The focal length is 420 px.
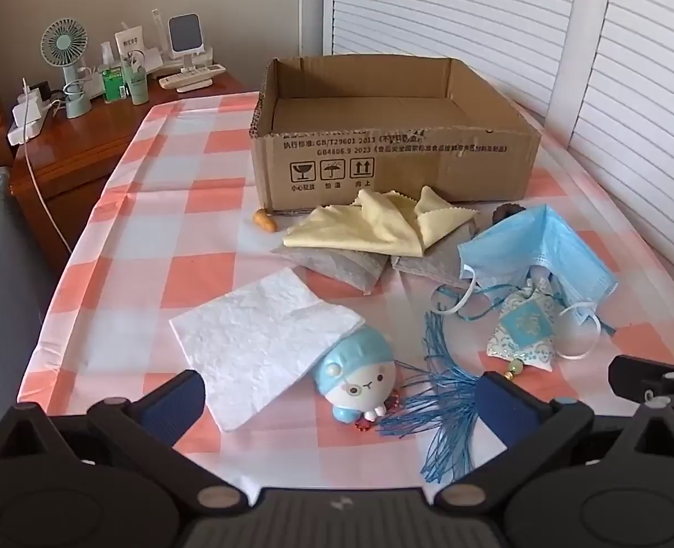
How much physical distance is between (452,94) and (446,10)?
0.920ft

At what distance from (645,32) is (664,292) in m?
0.323

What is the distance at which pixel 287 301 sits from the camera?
0.948ft

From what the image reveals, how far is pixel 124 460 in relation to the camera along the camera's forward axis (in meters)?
0.070

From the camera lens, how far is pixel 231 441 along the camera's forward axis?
8.68 inches

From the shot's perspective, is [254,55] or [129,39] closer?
[129,39]

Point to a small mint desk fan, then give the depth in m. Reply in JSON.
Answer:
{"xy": [65, 51], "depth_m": 0.608}

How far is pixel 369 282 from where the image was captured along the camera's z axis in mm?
296

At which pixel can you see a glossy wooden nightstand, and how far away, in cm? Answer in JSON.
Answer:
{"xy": [84, 147], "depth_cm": 59.4}

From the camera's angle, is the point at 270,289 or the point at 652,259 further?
the point at 652,259

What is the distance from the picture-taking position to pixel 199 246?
33.9cm

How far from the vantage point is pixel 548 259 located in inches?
11.88

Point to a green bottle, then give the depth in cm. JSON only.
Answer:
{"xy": [112, 85], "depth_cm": 69.4}

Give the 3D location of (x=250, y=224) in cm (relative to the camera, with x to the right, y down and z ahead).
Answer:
(-7.6, -4.4, 35.9)

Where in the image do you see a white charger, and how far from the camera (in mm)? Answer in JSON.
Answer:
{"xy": [29, 115], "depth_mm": 612}

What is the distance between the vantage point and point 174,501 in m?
0.058

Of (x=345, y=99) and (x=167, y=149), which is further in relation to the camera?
(x=345, y=99)

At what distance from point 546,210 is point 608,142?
29.1 cm

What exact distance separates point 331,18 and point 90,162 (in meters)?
0.766

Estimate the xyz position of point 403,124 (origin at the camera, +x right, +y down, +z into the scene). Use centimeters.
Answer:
(8.0, -17.9, 47.2)

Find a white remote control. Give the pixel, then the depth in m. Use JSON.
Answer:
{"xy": [191, 77], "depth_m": 0.729}

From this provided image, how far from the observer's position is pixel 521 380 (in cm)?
24.4
